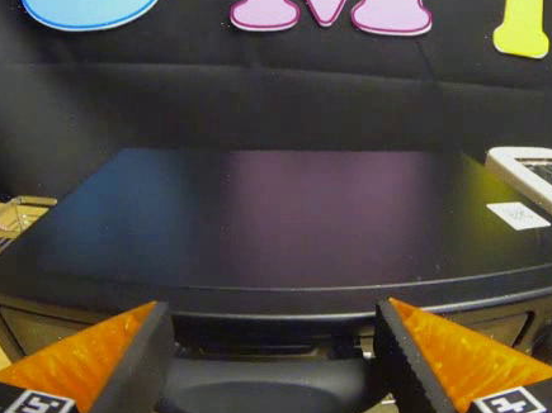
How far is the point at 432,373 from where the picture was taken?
0.099 m

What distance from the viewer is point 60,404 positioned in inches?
2.94

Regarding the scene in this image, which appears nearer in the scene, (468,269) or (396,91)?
(468,269)

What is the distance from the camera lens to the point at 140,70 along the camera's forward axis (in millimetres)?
636

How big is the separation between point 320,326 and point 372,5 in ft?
2.191

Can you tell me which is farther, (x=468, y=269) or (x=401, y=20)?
(x=401, y=20)

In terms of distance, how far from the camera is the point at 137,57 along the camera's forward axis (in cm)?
62.6

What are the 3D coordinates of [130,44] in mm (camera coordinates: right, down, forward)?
(-247, -302, 614)

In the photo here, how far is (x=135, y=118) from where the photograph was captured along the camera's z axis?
0.674 metres

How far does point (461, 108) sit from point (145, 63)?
594 millimetres

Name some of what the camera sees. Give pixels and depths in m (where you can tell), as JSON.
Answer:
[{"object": "toaster oven", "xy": [292, 262], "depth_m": 0.183}, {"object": "door handle", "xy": [262, 400]}]

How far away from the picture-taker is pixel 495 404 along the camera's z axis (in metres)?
0.073

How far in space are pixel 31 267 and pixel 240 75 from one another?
0.574 m

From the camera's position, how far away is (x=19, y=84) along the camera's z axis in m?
0.616

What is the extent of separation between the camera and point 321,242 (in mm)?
200

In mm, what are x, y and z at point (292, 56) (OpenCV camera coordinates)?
(28, -287, 654)

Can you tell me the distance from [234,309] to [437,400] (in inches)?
3.39
